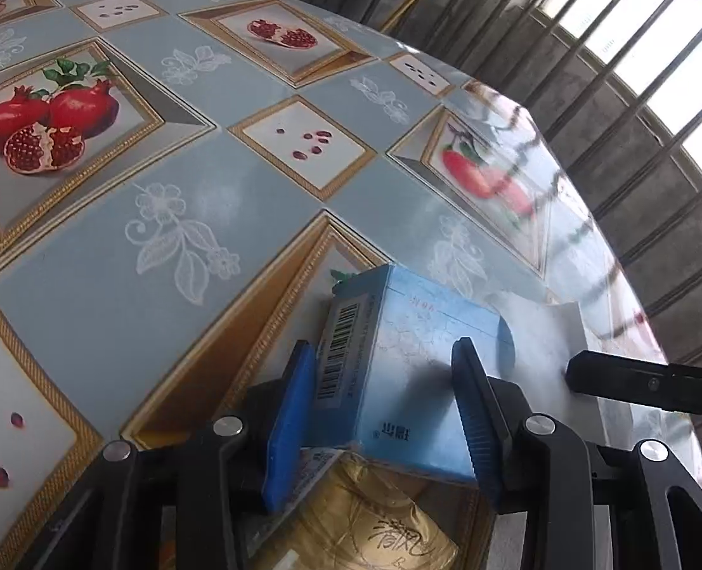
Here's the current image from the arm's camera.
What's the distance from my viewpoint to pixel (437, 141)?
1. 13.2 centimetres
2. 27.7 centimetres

2. 27.7 centimetres

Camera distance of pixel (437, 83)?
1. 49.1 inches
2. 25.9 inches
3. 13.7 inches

3. 13.7 inches

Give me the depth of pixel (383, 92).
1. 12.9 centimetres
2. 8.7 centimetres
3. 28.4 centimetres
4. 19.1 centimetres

3. 28.4 centimetres

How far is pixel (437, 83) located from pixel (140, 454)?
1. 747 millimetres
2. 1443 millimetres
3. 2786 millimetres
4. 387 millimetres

4. 387 millimetres

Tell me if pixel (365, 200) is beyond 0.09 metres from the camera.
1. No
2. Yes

2. Yes

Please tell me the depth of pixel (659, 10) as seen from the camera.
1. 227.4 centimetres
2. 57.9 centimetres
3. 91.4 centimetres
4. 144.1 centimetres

2. 57.9 centimetres

